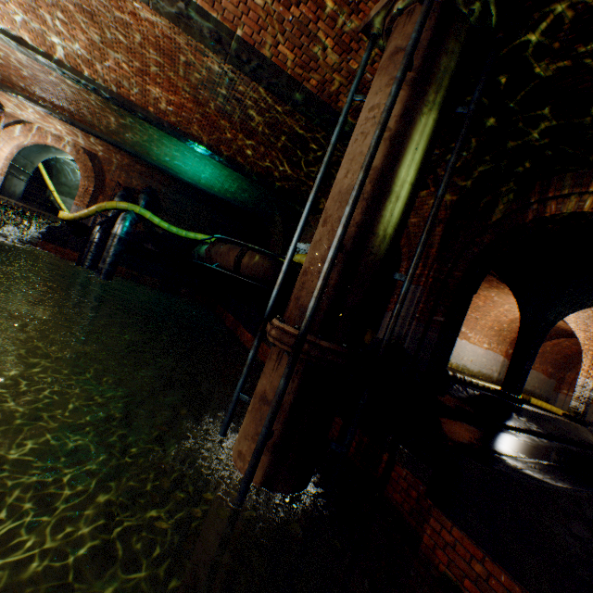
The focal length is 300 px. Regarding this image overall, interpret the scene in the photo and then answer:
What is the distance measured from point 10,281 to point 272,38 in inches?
632

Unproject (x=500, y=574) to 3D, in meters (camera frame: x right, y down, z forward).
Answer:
(1.83, 2.50, 2.66)

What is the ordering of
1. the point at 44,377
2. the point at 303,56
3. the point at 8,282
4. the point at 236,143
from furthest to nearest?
the point at 8,282, the point at 44,377, the point at 236,143, the point at 303,56

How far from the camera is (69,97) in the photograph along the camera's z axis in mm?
10500

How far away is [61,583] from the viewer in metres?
5.15

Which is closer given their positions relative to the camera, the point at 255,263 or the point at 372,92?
the point at 372,92

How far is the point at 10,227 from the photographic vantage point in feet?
44.3

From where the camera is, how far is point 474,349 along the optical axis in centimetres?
1627

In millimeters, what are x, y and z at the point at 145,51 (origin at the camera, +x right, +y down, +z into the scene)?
(-3319, -5369, 6496)

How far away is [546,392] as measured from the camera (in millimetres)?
20094

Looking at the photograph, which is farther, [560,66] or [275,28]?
[275,28]

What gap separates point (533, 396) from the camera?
19484 mm

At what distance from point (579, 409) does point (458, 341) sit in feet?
16.9

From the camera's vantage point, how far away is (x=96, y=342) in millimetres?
14930

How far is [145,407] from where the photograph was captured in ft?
37.7

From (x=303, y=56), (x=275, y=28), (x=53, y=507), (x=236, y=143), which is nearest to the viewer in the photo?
(x=275, y=28)

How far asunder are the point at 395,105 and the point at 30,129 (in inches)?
765

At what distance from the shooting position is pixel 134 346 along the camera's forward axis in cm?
1595

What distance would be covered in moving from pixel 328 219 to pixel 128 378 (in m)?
13.8

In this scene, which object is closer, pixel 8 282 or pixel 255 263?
pixel 255 263

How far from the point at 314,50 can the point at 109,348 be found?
15.6 m

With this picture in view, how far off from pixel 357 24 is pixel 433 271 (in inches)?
196

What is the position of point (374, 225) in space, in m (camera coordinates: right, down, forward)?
(0.86, -0.78, 3.26)
